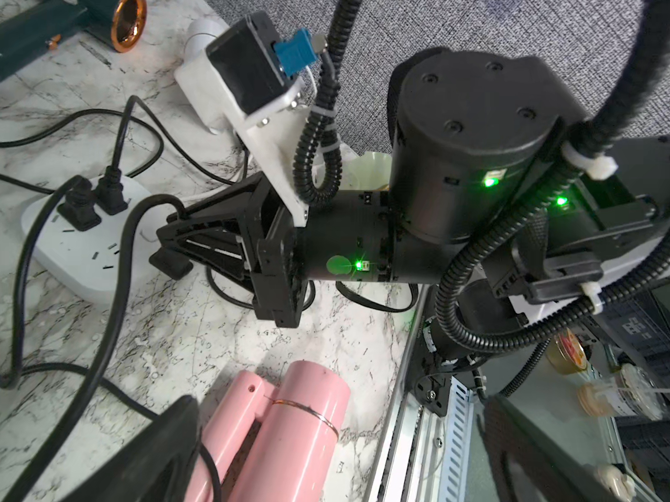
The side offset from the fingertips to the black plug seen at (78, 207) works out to 7.9 inches to the left.
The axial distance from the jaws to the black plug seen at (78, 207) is 6.3 inches.
